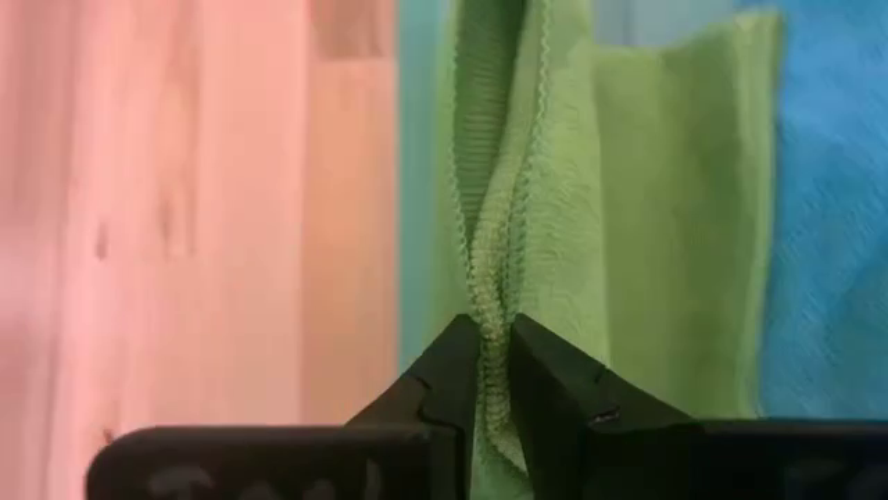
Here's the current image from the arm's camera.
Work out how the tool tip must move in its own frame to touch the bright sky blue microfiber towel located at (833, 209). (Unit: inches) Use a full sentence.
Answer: In the end effector's own frame, reaching the bright sky blue microfiber towel located at (833, 209) takes a move of 4.0 inches to the right, 0.9 inches up and 1.2 inches forward.
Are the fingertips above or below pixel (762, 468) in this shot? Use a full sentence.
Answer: The fingertips appear above pixel (762, 468) in the shot.
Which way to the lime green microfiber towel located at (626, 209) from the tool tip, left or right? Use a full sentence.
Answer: Relative to my fingers, the lime green microfiber towel located at (626, 209) is on my right.
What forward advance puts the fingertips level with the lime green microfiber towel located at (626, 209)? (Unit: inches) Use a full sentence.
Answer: Measured along the approach axis, the fingertips are short of the lime green microfiber towel located at (626, 209) by 1.7 inches.
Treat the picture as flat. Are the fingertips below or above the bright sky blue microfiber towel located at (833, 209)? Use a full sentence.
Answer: The fingertips appear below the bright sky blue microfiber towel located at (833, 209) in the picture.
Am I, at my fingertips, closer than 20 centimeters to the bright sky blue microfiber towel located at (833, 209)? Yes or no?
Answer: yes
